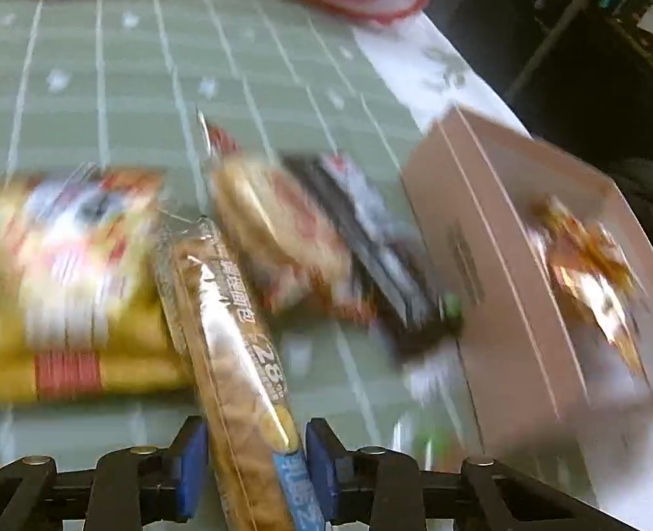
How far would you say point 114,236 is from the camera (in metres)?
0.18

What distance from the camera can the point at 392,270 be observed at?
0.837 ft

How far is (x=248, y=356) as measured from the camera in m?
0.14

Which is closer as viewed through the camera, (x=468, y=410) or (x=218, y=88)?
(x=468, y=410)

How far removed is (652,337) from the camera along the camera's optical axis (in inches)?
12.82

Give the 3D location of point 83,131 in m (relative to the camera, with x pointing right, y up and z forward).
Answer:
(-0.133, 0.078, 0.243)

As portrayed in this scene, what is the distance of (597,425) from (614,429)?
4.4 centimetres

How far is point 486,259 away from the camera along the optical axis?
0.25 meters

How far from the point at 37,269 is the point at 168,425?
7.8 cm

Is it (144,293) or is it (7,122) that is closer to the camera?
(144,293)

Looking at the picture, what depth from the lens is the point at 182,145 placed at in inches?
10.51

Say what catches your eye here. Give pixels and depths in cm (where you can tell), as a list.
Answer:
- long clear-wrapped biscuit stick pack [232,350]
- round cracker pack [278,231]
- black bar [382,257]: 25.8 cm
- yellow panda pack [69,284]: 16.2 cm

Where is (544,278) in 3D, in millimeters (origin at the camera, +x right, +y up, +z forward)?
(104, -4, 217)

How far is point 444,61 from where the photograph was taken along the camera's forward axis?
0.53 meters

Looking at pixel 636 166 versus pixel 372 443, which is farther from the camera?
pixel 636 166

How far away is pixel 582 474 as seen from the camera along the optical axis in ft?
0.83

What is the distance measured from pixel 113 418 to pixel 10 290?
0.06 metres

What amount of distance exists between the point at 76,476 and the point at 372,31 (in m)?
0.53
